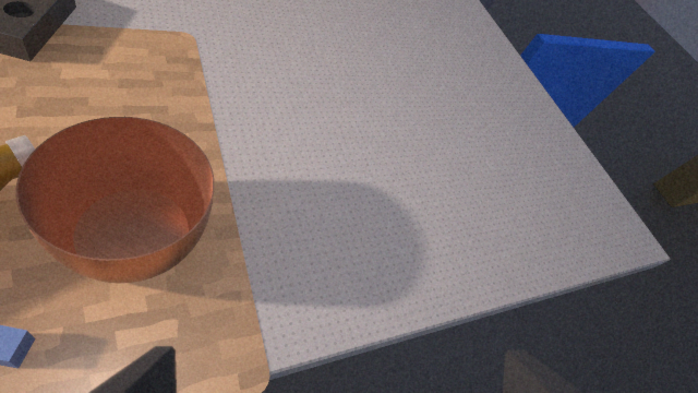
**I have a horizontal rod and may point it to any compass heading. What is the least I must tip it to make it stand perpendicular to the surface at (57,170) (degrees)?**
8

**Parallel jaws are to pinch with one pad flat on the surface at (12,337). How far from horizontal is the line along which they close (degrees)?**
90

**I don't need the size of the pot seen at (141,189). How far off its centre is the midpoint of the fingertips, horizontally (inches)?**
7.4

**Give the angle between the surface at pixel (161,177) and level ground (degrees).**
68

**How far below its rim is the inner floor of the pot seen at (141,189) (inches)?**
2.9

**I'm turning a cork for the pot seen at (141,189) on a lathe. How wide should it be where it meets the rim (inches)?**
4.7

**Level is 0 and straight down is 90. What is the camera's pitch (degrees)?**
51

